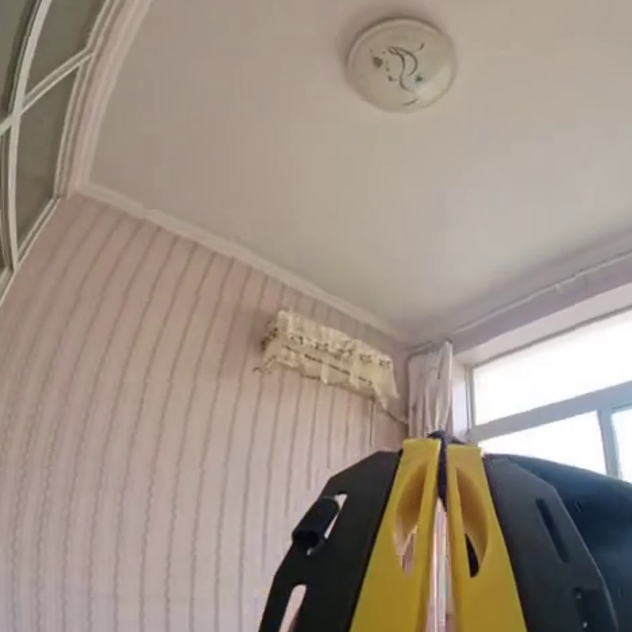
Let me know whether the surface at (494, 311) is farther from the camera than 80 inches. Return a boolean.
true
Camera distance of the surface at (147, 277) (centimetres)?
258.6 centimetres
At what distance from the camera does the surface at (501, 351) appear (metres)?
3.041 metres
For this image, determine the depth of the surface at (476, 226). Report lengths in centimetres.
253.2 centimetres
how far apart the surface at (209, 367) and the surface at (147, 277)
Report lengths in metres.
0.765 metres
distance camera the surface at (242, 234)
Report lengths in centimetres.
297.3 centimetres
